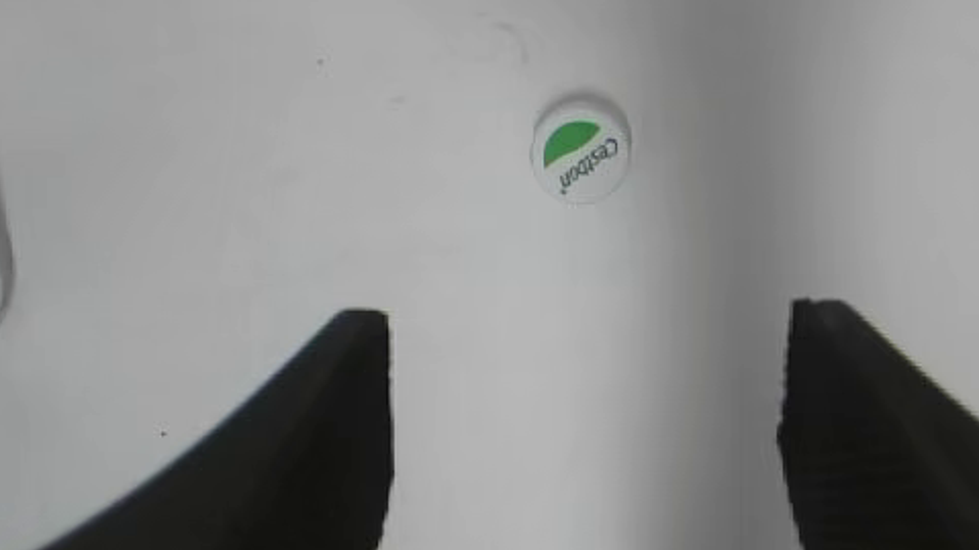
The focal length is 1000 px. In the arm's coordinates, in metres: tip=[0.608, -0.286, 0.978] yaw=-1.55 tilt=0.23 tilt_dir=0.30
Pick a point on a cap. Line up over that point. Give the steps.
Cap: pixel (579, 150)
Where the gripper would land: (618, 132)
Offset right in the picture: about -0.012 m
Offset up in the picture: about -0.005 m
Picture right, in the arm's axes = (cos(yaw), sin(yaw)) = (cos(-1.55), sin(-1.55)) = (0.021, -1.000)
Picture up, in the arm's axes = (-sin(yaw), cos(yaw)) = (1.000, 0.021)
Move = offset right * picture right + offset up * picture up = -0.012 * (0.021, -1.000) + (-0.005) * (1.000, 0.021) = (-0.005, 0.012) m
Target = tip + move = (0.608, -0.286) + (-0.005, 0.012) = (0.603, -0.274) m
Length of the move = sqrt((-0.005)^2 + 0.012^2) = 0.013 m
Lined up already (within 0.02 m)? 0.013 < 0.02, so yes
